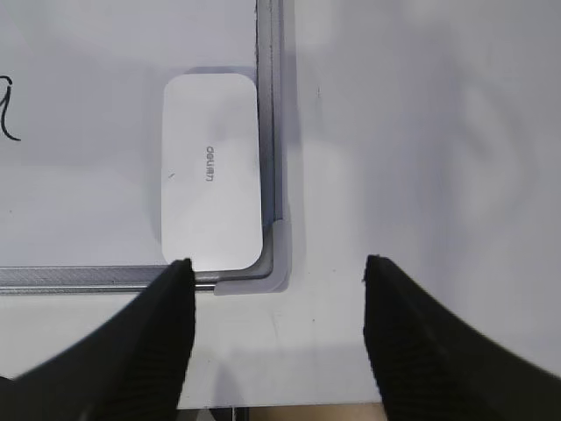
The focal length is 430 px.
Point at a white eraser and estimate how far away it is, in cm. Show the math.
Position in the image: (211, 173)
Edge pixels: (205, 75), (213, 270)
Size in the image = sqrt((213 - 205)^2 + (270 - 75)^2) = 195 px
Real size: about 12.9 cm
Distance from the camera = focal length * real size / size in the image = 430 * 12.9 / 195 = 28.4 cm
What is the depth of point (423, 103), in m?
0.331
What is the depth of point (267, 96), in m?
0.319
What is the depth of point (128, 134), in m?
0.306
